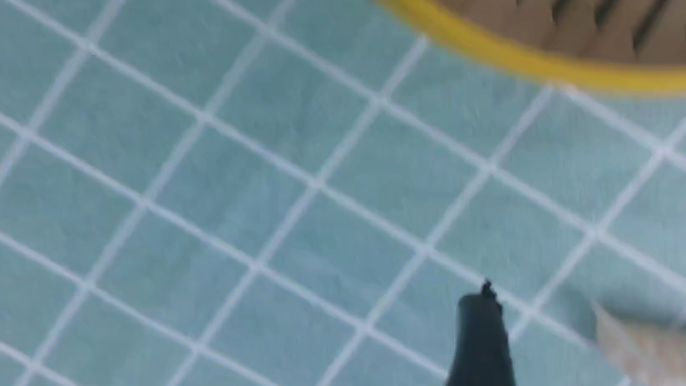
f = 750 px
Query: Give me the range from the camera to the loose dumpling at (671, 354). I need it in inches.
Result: Depth: 11.2 inches.
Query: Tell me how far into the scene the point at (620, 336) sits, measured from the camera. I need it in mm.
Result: The camera is 283 millimeters from the point at (620, 336).
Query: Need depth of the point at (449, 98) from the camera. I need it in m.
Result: 0.265 meters, roughly.
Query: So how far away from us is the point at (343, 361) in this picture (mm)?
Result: The point at (343, 361) sits about 290 millimeters away.
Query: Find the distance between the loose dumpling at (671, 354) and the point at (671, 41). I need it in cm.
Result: I'd say 12.4 centimeters.
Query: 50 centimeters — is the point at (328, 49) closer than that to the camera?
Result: Yes.
